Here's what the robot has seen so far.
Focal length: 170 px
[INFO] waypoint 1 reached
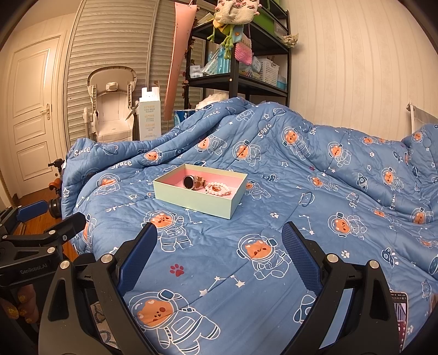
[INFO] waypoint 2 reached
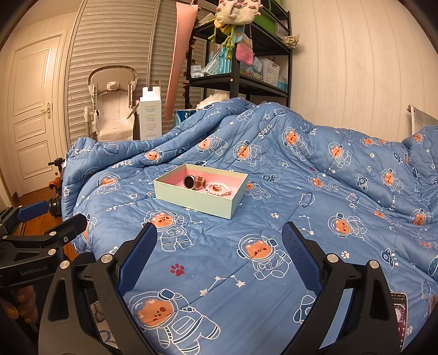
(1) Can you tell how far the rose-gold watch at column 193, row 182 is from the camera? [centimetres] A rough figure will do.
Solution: I'd estimate 44 cm.
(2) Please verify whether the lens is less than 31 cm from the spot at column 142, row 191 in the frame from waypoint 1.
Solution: no
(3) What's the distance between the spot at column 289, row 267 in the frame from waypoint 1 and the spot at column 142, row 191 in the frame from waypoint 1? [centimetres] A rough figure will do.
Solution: Around 39 cm.
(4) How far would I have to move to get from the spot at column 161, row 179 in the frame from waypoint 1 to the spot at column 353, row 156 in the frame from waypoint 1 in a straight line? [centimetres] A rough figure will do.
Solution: ~65 cm
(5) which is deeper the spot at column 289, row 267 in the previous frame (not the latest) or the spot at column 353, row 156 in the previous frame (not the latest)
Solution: The spot at column 353, row 156 in the previous frame (not the latest), I'd say.
